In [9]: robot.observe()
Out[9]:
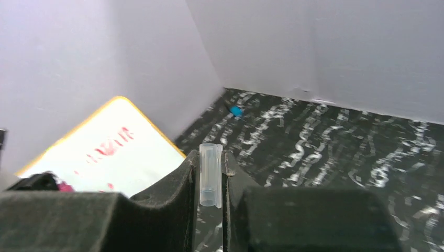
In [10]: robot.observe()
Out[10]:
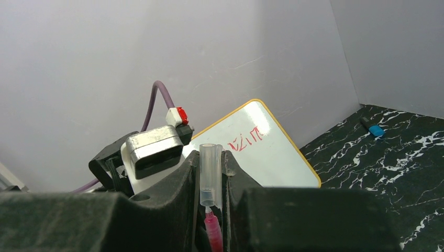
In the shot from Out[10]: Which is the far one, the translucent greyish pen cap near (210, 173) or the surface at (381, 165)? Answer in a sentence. Between the translucent greyish pen cap near (210, 173) and the surface at (381, 165), the greater distance from the camera belongs to the surface at (381, 165).
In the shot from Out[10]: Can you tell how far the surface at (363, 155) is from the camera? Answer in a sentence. From the lens, the surface at (363, 155) is about 58.7 centimetres away.
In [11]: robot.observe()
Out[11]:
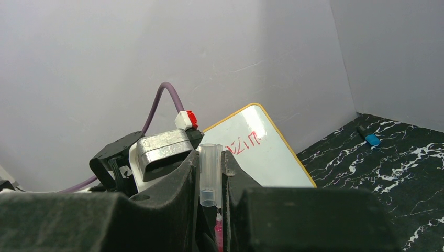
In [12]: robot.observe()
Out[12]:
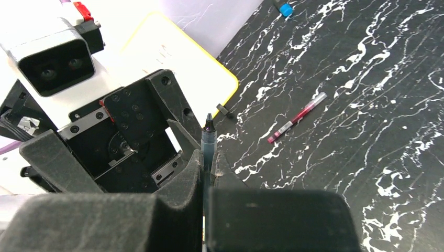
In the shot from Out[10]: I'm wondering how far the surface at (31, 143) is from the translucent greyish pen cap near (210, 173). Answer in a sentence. The translucent greyish pen cap near (210, 173) and the surface at (31, 143) sit about 64.0 centimetres from each other.
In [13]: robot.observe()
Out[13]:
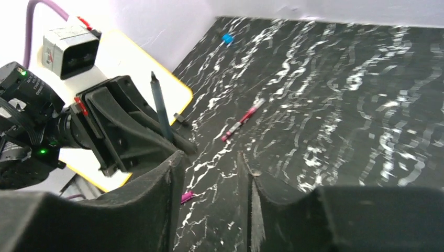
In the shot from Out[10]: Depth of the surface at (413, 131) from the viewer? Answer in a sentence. The image puts the surface at (413, 131) at a depth of 58.0 centimetres.
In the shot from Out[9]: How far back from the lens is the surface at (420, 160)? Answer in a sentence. From the lens, the surface at (420, 160) is about 43.2 centimetres away.
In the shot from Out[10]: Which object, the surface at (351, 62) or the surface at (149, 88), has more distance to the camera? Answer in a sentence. Seen from the camera, of the surface at (351, 62) and the surface at (149, 88) the further one is the surface at (351, 62).
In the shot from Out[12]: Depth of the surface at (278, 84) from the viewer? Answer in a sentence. The depth at the surface at (278, 84) is 52.2 centimetres.
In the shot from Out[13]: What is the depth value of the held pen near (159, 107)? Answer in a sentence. The estimated depth of the held pen near (159, 107) from the camera is 22.2 centimetres.
